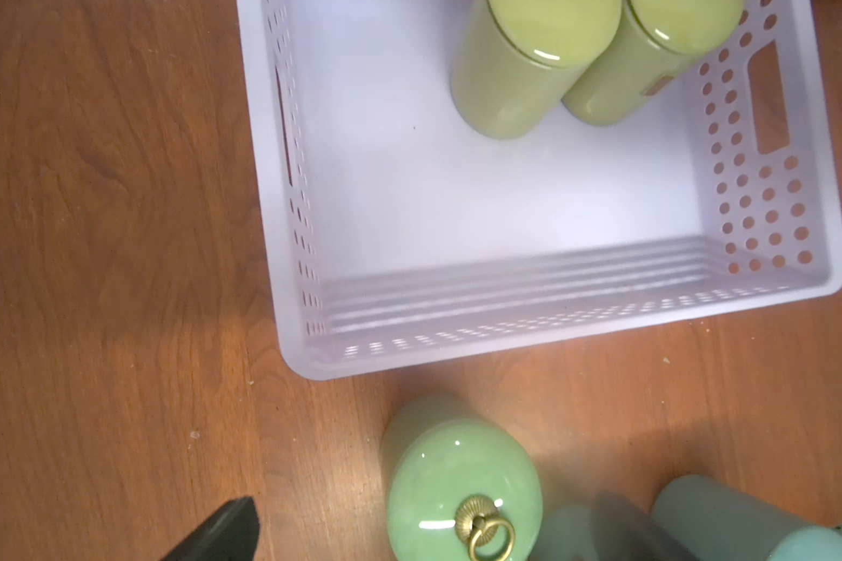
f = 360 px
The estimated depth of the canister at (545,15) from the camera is 19.2 cm.
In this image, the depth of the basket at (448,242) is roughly 26.9 cm.
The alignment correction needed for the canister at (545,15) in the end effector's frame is 6.2 cm to the right and 12.7 cm up.
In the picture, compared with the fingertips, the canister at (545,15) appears higher.
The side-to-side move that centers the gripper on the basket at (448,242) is 1.4 cm to the right.
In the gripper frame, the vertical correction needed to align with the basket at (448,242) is 0.2 cm up.
